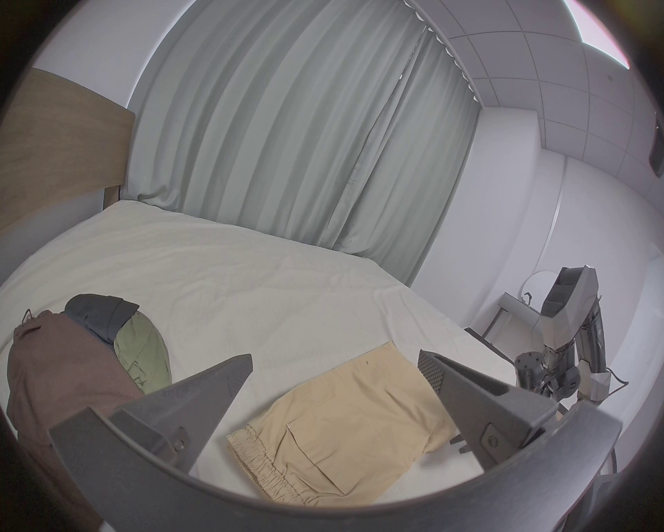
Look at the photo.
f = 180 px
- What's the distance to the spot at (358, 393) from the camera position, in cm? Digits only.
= 31.3
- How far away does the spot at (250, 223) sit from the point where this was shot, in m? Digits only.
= 1.090
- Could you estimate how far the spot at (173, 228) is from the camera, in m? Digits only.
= 0.605
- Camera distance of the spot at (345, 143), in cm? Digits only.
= 110.3
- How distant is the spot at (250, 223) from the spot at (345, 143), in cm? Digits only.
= 84.8
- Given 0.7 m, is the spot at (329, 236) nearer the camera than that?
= No.
